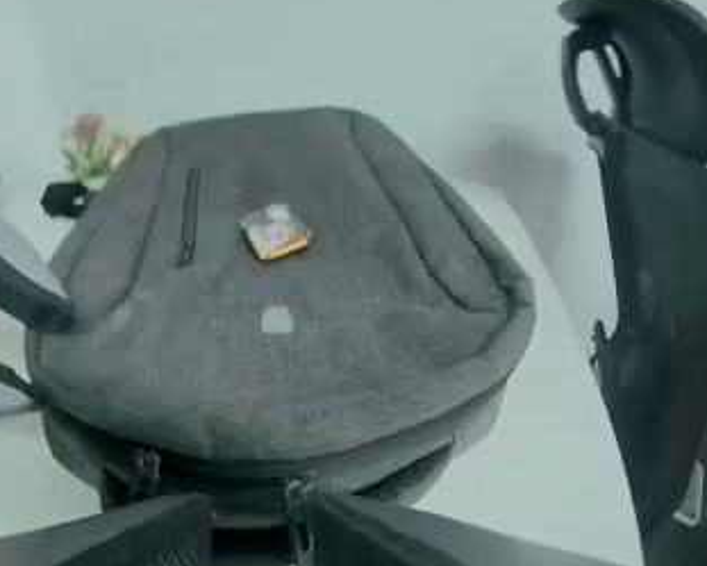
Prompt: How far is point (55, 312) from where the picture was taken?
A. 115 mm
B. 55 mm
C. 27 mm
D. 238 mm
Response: A. 115 mm

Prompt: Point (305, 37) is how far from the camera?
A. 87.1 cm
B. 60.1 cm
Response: B. 60.1 cm

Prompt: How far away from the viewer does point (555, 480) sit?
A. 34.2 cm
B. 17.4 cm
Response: B. 17.4 cm

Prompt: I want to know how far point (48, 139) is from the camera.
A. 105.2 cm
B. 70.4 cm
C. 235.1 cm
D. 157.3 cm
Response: B. 70.4 cm

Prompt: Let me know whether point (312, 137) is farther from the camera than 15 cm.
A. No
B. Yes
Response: B. Yes

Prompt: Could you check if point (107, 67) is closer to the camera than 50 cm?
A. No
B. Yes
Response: A. No

